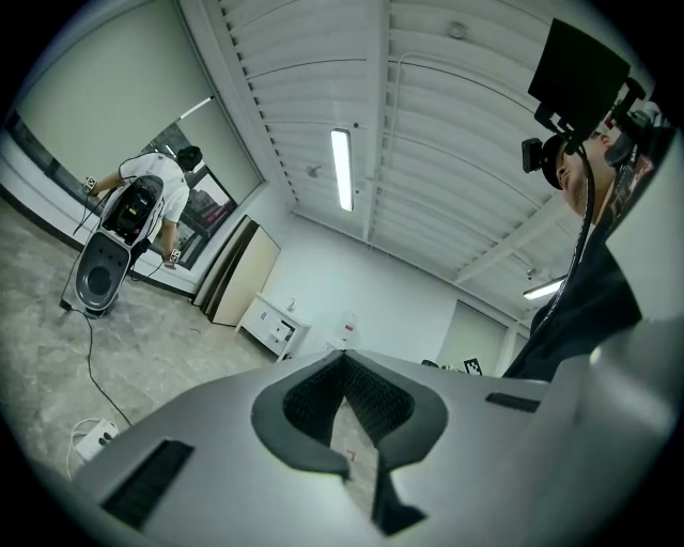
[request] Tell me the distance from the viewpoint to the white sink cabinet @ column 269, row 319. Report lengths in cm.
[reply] 256.6 cm
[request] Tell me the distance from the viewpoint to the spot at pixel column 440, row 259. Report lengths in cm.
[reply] 280.3 cm
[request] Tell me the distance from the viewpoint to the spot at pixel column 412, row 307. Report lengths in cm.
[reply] 297.5 cm
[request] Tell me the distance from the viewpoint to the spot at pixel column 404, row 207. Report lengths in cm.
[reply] 227.4 cm
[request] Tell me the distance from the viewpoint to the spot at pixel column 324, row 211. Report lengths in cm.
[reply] 350.5 cm
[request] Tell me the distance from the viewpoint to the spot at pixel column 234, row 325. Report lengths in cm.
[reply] 265.0 cm
